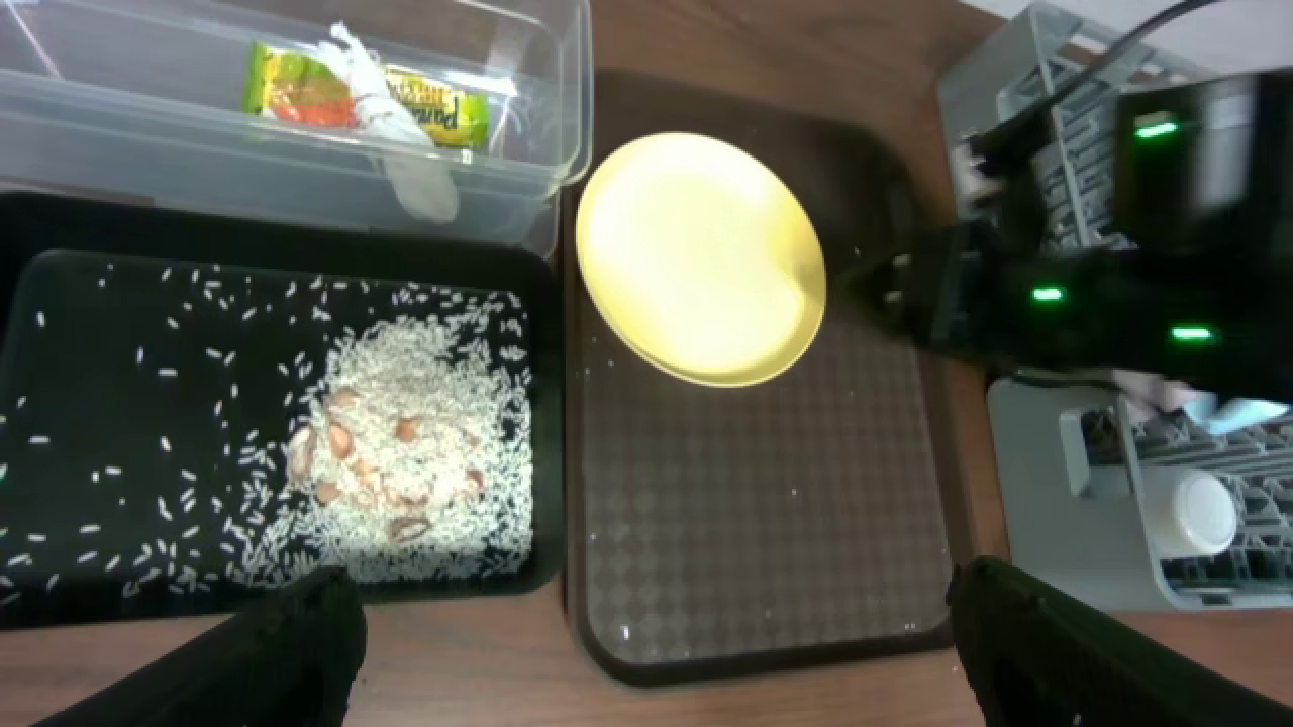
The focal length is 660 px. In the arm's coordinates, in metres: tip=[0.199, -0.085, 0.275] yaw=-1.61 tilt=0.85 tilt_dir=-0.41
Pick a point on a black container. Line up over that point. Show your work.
Black container: pixel (51, 225)
Where the gripper would land: (439, 583)
Error right in the image ≈ -0.195 m
Error up in the image ≈ 0.158 m
Image right, in the arm's axes = (cos(yaw), sin(yaw)) = (cos(-1.61), sin(-1.61)) = (-0.039, -0.999)
Image up, in the arm's axes = (-sin(yaw), cos(yaw)) = (0.999, -0.039)
Move = error right · image right + error up · image up = -0.195 · (-0.039, -0.999) + 0.158 · (0.999, -0.039) = (0.165, 0.189) m
Goal = tip + move = (0.199, -0.085) + (0.165, 0.189) = (0.364, 0.104) m
Distance to move = √(0.165² + 0.189²) = 0.251 m
Already lined up (within 0.02 m)? 0.251 ≥ 0.02, so no
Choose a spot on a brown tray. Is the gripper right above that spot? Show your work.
Brown tray: pixel (770, 526)
Where the gripper would land: (439, 583)
Error right in the image ≈ 0.200 m
Error up in the image ≈ 0.037 m
Image right, in the arm's axes = (cos(yaw), sin(yaw)) = (cos(-1.61), sin(-1.61)) = (-0.039, -0.999)
Image up, in the arm's axes = (-sin(yaw), cos(yaw)) = (0.999, -0.039)
Move = error right · image right + error up · image up = 0.200 · (-0.039, -0.999) + 0.037 · (0.999, -0.039) = (0.029, -0.201) m
Goal = tip + move = (0.199, -0.085) + (0.029, -0.201) = (0.228, -0.286) m
Distance to move = √(0.029² + (-0.201)²) = 0.203 m
Lined up (within 0.02 m)? 0.203 ≥ 0.02, so no
